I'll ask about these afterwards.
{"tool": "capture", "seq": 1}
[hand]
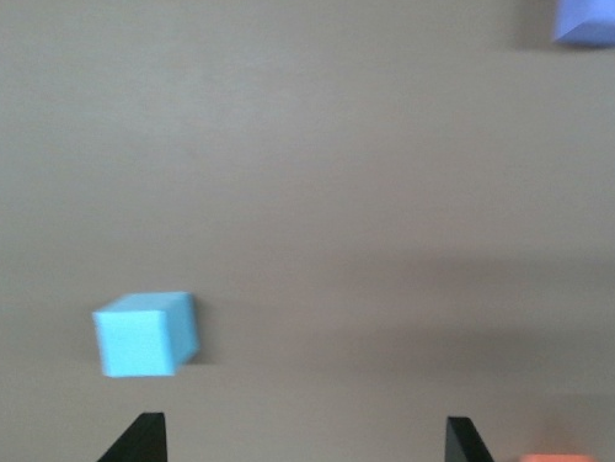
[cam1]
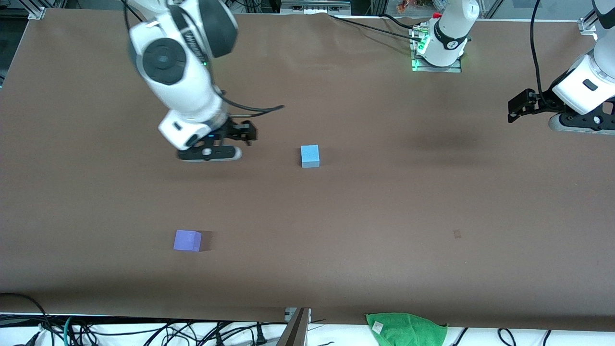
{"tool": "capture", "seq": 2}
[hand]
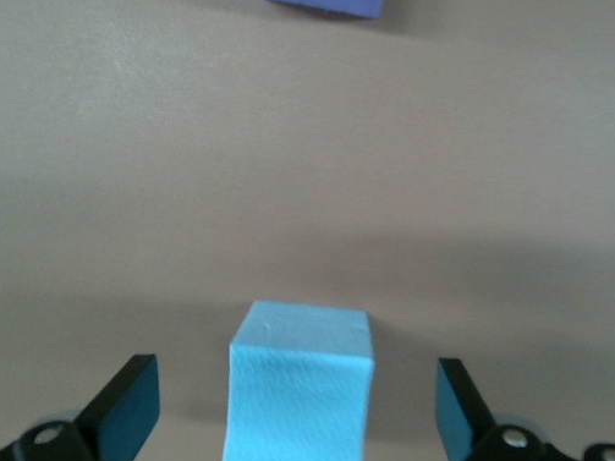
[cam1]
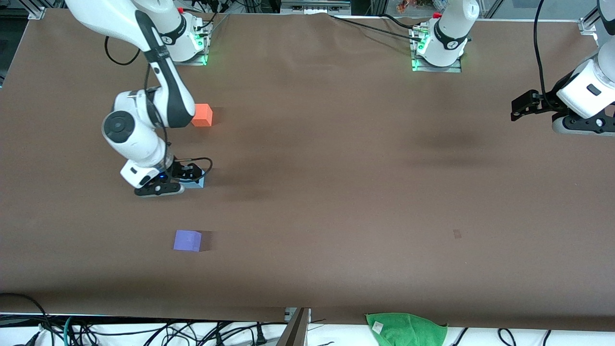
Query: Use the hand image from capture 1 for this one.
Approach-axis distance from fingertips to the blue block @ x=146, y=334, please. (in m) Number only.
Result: 0.236
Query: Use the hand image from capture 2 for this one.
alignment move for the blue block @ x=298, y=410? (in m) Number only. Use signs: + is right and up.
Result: (-0.004, -0.032)
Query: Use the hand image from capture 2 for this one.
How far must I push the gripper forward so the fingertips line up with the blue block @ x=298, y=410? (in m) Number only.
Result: 0.027
